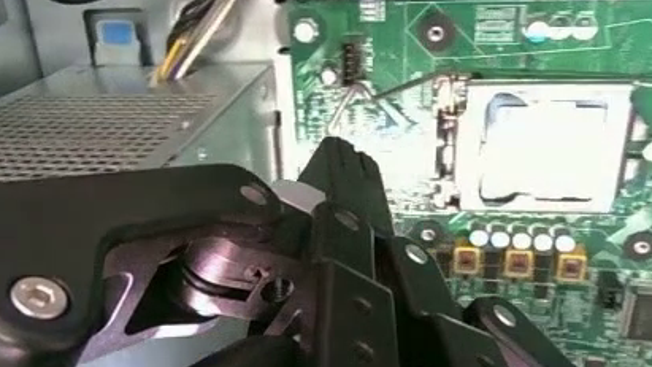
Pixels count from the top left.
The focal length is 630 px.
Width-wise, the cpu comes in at 5.4 cm.
